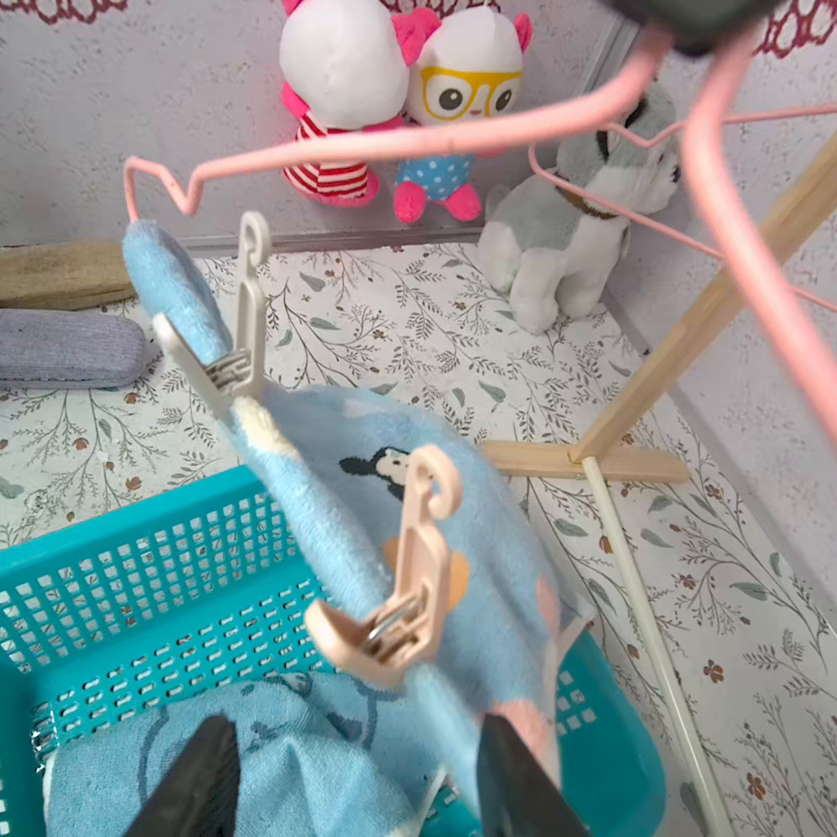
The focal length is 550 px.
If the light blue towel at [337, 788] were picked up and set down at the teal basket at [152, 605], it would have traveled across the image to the left.
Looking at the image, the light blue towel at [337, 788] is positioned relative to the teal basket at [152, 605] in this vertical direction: down.
